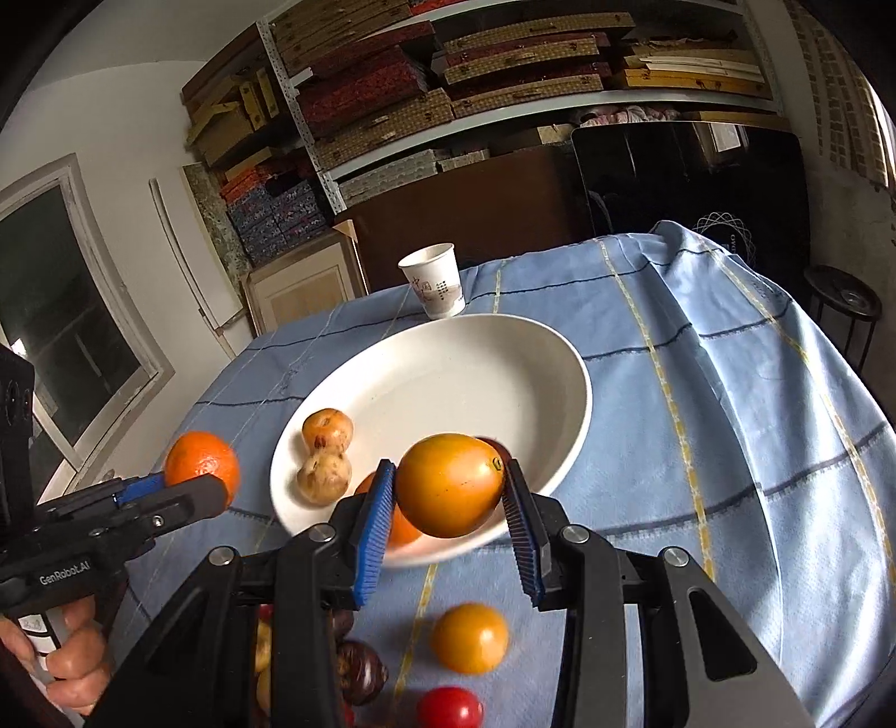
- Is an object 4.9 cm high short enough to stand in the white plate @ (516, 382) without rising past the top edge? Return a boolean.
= False
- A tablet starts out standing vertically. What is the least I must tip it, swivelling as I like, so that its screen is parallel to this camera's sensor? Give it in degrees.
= 32
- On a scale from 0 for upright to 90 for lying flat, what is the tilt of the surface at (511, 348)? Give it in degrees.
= 51
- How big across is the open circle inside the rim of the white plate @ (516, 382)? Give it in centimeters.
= 25.0
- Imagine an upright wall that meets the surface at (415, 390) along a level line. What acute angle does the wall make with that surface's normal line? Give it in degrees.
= 3
